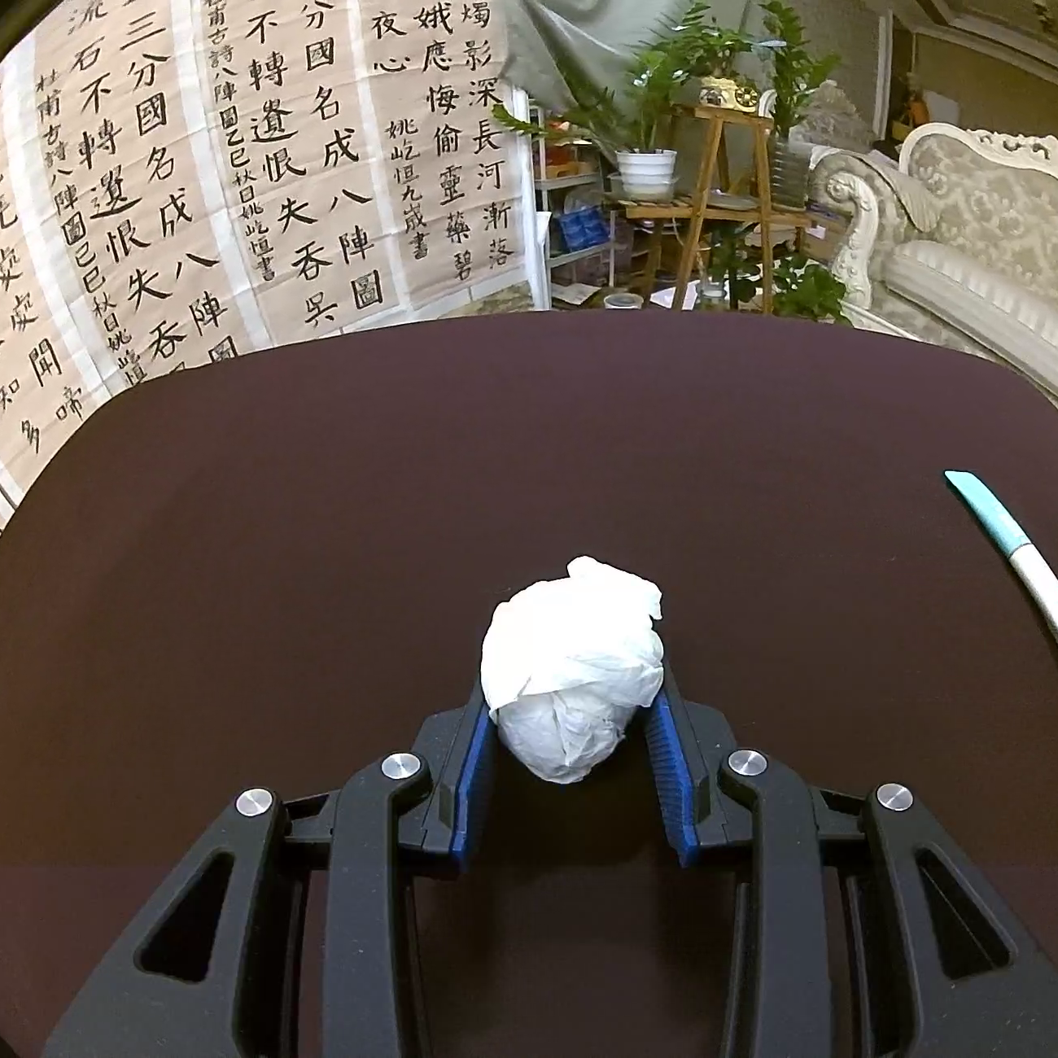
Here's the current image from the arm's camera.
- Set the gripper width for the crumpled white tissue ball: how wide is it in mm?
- 37 mm
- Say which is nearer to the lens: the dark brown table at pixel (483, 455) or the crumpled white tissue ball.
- The crumpled white tissue ball
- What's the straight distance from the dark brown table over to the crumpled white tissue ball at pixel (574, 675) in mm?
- 113 mm
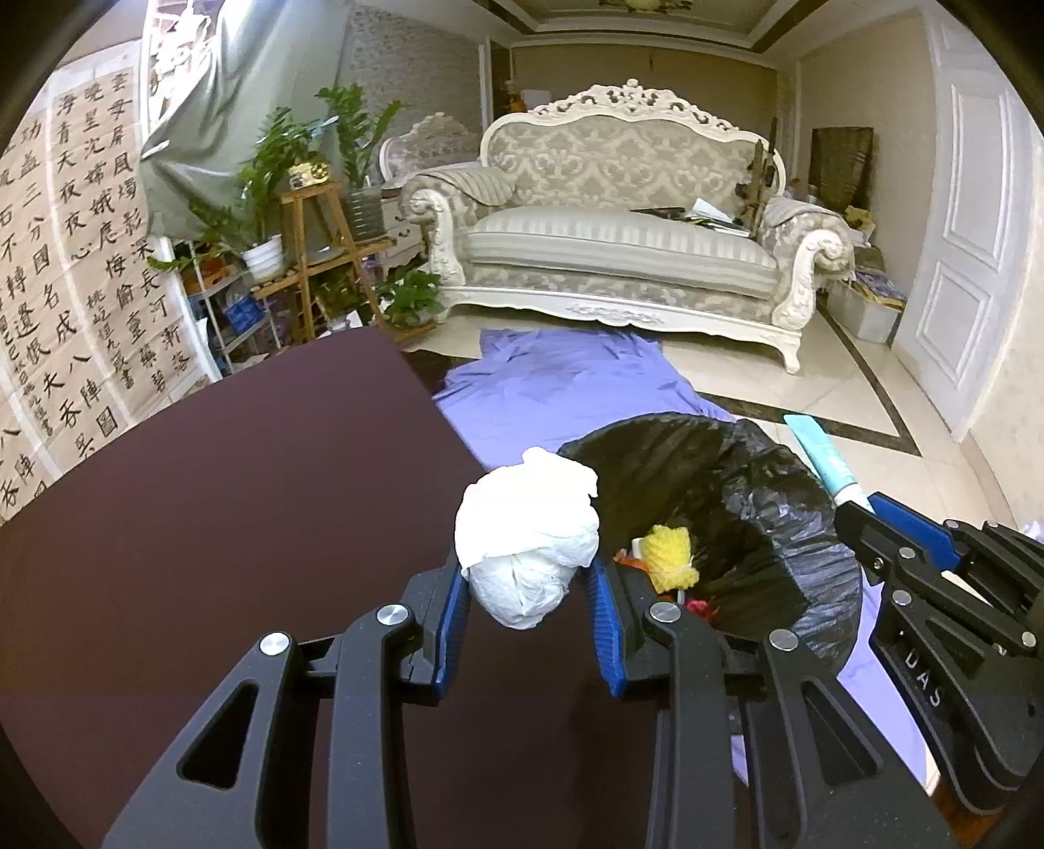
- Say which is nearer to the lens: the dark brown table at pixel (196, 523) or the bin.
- The dark brown table
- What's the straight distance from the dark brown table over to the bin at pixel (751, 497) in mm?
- 439 mm
